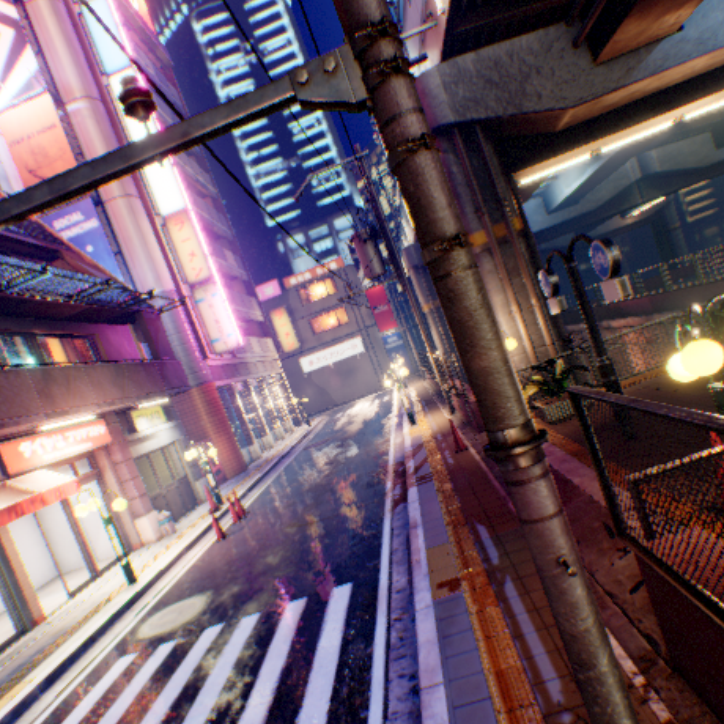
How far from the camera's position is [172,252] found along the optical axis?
24.8 meters

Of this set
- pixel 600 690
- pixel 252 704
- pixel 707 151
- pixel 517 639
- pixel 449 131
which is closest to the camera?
pixel 600 690

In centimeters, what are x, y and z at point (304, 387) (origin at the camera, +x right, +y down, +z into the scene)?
(-549, 266, 4818)

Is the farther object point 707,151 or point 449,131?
point 707,151

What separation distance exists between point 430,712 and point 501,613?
54.9 inches

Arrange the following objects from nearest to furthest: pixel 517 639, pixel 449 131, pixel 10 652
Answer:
pixel 517 639 → pixel 10 652 → pixel 449 131

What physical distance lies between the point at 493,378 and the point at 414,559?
572 centimetres

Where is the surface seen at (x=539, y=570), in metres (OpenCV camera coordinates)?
(0.80, 0.95, 2.22)

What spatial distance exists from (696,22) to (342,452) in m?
16.5

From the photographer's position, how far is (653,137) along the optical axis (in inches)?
929

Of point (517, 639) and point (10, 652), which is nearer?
point (517, 639)

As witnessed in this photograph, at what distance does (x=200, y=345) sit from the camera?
23747 mm

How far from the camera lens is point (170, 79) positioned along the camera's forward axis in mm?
37996

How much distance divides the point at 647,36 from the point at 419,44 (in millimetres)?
5692

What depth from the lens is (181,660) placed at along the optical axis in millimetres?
7078

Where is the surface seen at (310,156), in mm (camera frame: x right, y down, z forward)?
(-7427, -29560, 75537)

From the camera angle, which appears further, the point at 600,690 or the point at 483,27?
the point at 483,27

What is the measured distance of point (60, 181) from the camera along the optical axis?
2.34 meters

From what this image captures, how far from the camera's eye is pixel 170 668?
274 inches

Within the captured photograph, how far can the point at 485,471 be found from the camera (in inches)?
397

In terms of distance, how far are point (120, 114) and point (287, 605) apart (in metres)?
26.0

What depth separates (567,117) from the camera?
13439mm

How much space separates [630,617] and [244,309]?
31.5 metres
